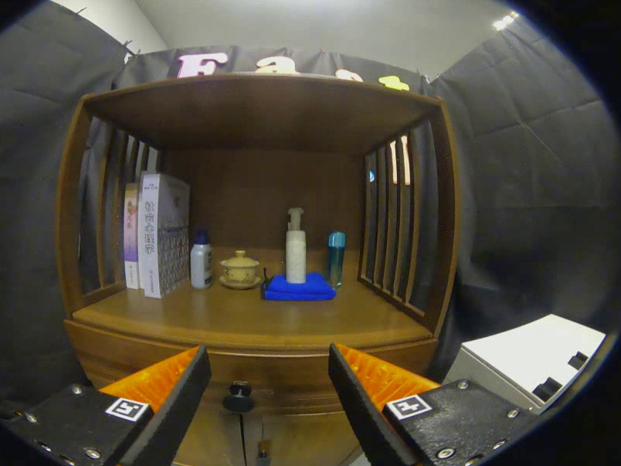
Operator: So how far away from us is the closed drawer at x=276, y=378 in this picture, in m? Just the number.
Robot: 0.262
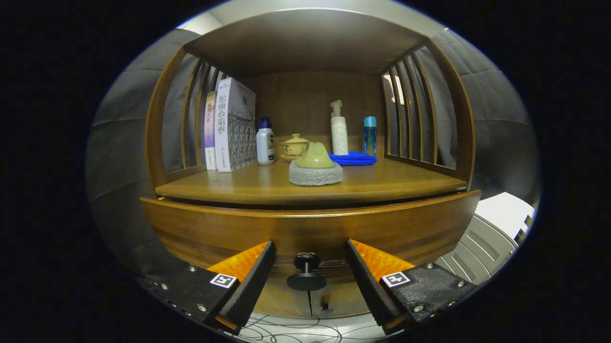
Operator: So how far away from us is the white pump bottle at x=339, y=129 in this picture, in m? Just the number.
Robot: 0.396
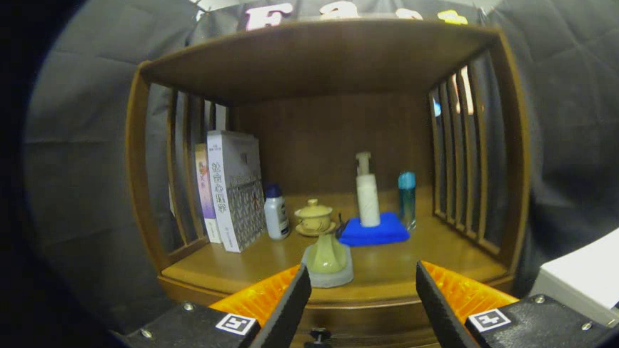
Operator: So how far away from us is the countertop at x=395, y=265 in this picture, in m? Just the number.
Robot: 0.309
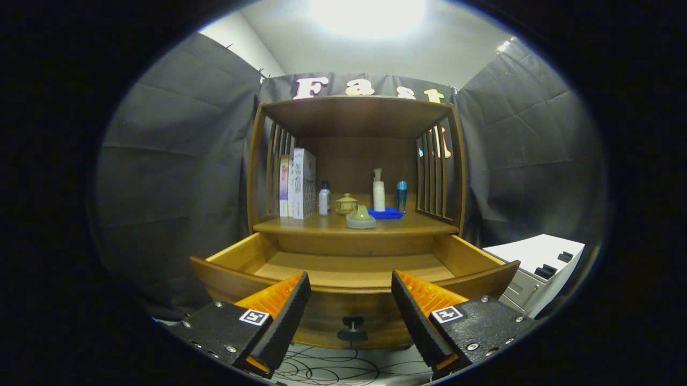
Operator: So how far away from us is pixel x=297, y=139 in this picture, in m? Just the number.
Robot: 0.723
